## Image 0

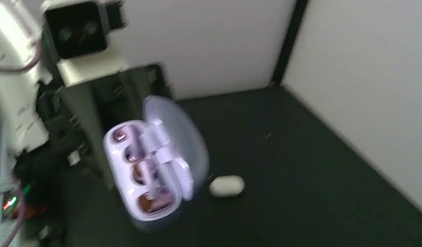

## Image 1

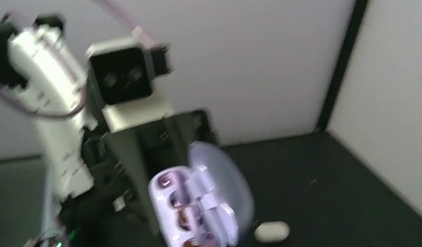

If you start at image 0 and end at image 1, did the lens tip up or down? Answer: up
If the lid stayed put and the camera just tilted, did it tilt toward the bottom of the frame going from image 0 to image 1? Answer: no
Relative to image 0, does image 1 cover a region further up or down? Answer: up
